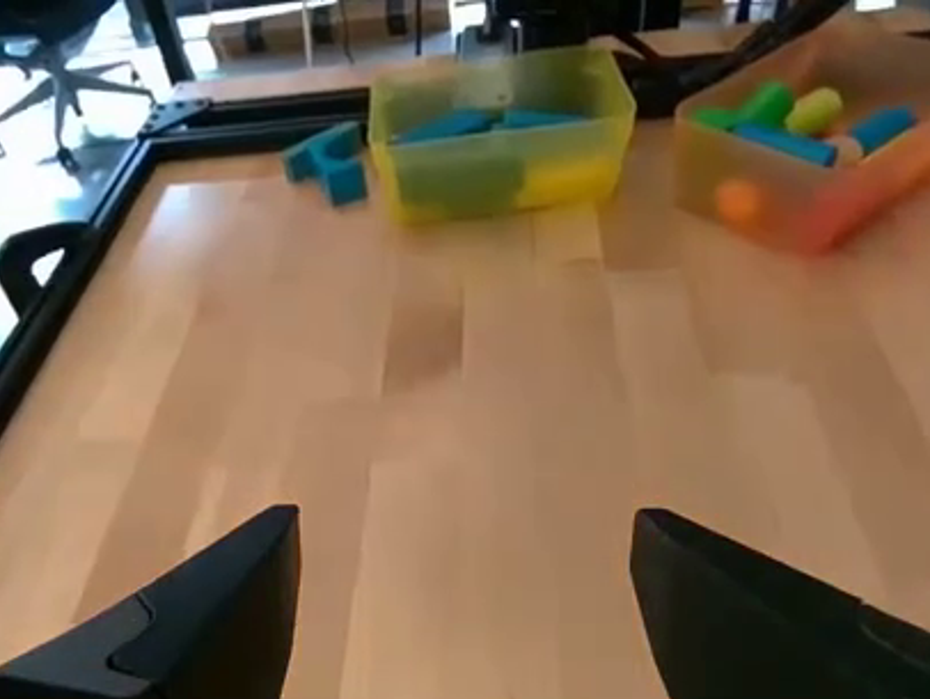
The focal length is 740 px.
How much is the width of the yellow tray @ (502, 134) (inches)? 6.9
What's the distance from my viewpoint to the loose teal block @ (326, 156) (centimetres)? 60.7
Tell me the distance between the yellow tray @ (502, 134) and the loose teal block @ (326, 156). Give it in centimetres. 16.8
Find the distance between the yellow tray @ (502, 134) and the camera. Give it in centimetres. 49.9
